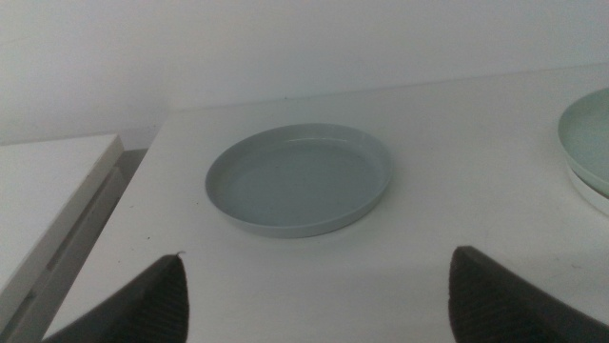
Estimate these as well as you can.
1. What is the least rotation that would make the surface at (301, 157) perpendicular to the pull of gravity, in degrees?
Approximately 0 degrees
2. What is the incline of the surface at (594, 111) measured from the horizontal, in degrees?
Approximately 69 degrees
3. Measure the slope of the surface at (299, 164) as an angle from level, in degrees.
Approximately 0 degrees
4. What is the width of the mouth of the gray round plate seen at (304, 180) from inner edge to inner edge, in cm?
Approximately 17.6 centimetres
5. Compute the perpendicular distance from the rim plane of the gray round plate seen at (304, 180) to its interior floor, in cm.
Approximately 1.5 centimetres
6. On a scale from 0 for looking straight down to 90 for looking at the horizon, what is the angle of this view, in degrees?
Approximately 57 degrees
